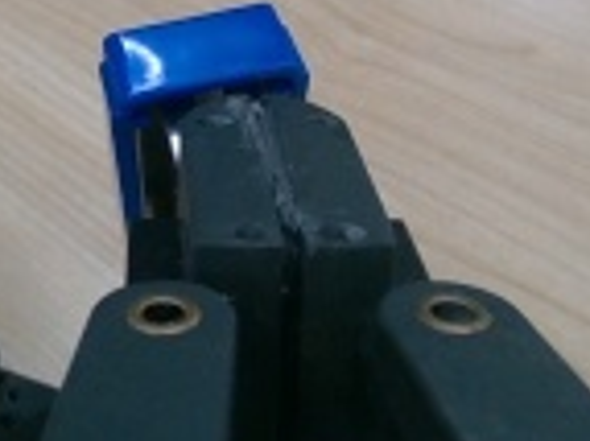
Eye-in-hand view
Is it the case that point x=208, y=269 is closer to the camera than point x=505, y=179? (Y/N)
Answer:
Y
Is it the case that point x=554, y=88 is closer to the camera than point x=521, y=274? (Y/N)
Answer:
N
Is it the case that point x=96, y=208 is closer to the camera than point x=328, y=438? (Y/N)
Answer:
N
What's the camera's distance to point x=451, y=327?
Answer:
0.074 m
